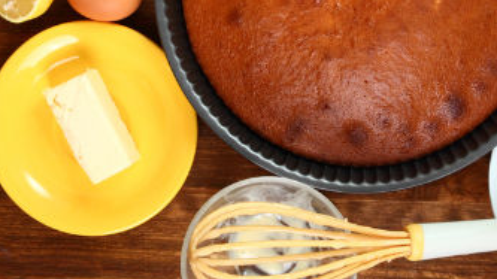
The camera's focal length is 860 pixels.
**Tell me if the butter stick would slide into a 2 centimeters opening without touching the sides.**
no

**So how far away from us is the butter stick in this picture? Round it. Reply in plain English.**
It's about 68 centimeters away.

**Would the yellow plate go between two walls 35 centimeters apart?**
yes

**What's the overall length of the butter stick? Round it. Reply in plain English.**
Roughly 8 centimeters at its longest.

**Report the point-to-point distance between the butter stick @ (93, 126) and the yellow plate @ (47, 145). Round it. Reply in plain English.**
Somewhere around 5 centimeters.

